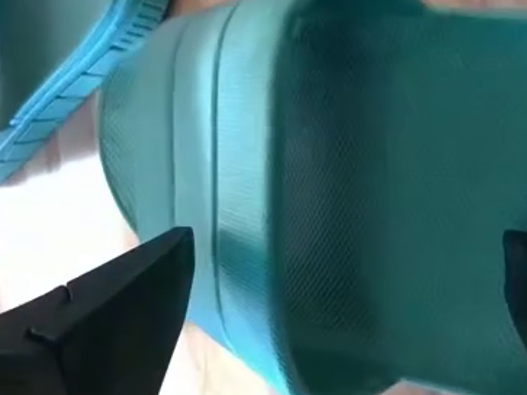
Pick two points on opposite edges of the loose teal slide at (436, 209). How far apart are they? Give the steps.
True size ~ 9.3 cm
Edge pixels: (433, 386), (440, 10)
Size in the image = sqrt((440 - 433)**2 + (386 - 10)**2) = 376 px
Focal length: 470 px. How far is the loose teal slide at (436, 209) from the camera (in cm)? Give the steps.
Distance from the camera = focal length * true size / size in the image = 470 * 9.3 / 376 = 11.6 cm
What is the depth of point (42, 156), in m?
0.280
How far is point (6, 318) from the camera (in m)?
0.063
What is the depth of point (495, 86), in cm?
10.9
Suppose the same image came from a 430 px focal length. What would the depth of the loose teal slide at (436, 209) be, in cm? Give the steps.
Distance from the camera = focal length * true size / size in the image = 430 * 9.3 / 376 = 10.6 cm
